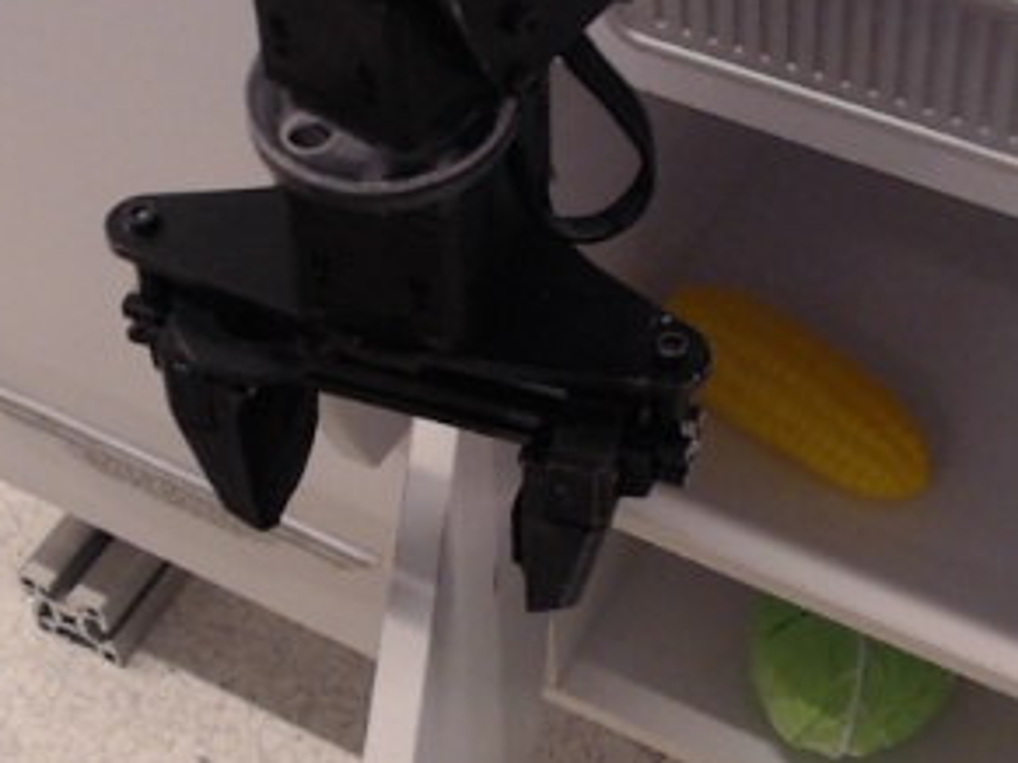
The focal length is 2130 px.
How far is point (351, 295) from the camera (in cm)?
33.1
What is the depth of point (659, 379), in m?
0.33
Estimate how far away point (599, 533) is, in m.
0.36
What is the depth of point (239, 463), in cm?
37.3
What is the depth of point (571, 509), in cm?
35.1
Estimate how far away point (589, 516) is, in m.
0.35
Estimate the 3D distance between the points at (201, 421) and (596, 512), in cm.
7.1
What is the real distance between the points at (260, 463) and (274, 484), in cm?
1.2
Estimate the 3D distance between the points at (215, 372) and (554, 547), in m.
0.06
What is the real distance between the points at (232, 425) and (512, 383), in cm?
5.0
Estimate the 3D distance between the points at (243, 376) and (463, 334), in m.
0.05
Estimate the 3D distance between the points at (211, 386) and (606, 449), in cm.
6.8
